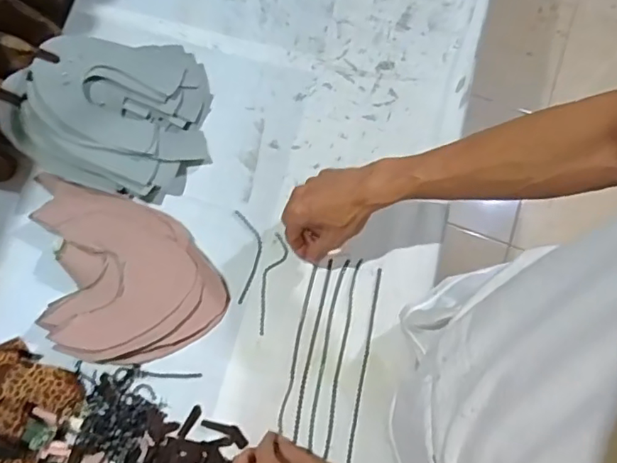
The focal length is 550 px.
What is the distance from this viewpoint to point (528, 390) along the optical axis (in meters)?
0.328

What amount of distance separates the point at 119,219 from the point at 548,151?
0.484 meters

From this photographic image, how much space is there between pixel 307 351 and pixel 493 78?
129.6 centimetres

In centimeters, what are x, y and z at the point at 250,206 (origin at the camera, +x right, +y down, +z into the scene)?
(-7.6, -3.3, 70.9)

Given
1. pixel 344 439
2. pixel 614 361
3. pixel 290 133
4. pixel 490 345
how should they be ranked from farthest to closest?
1. pixel 290 133
2. pixel 344 439
3. pixel 490 345
4. pixel 614 361

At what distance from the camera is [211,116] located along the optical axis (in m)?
0.741

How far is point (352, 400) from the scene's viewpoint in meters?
0.645

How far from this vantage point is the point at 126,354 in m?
0.642

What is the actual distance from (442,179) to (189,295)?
13.06 inches

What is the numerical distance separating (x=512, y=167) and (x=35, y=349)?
569 millimetres

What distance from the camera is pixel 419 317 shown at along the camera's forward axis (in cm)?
58.7

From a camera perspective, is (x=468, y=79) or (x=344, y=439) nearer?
(x=344, y=439)

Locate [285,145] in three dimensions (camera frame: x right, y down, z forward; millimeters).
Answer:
(-32, -114, 732)

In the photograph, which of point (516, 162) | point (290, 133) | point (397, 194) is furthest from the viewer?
point (290, 133)

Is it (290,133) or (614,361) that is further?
(290,133)

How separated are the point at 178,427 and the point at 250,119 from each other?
40.4 centimetres

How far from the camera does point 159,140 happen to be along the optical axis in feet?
2.259

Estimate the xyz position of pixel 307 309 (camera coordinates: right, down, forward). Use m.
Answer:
(-0.002, 0.098, 0.683)

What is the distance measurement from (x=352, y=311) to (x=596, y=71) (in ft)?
4.735

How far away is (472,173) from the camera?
50.3 centimetres

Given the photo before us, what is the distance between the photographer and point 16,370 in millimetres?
588

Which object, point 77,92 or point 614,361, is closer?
point 614,361

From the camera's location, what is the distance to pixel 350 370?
2.144ft
